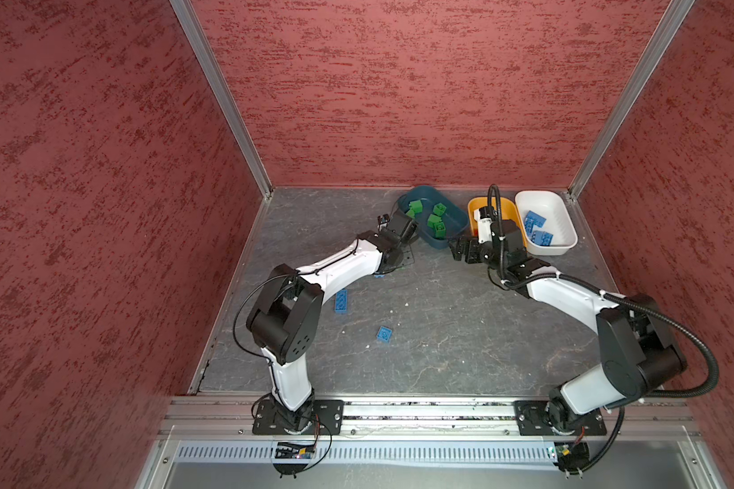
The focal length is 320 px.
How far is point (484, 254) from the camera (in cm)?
79.2
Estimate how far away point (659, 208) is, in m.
0.856
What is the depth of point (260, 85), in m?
0.955
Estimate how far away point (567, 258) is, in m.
1.047
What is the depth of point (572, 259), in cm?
104.8
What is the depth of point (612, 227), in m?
1.057
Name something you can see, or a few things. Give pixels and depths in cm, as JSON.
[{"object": "blue long brick", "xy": [384, 333], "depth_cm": 87.5}, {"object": "green brick", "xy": [434, 221], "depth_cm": 110.6}]
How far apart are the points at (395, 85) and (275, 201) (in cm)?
62.4
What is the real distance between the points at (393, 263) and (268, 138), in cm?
70.2
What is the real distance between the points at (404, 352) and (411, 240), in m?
0.311
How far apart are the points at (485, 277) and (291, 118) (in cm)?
79.9
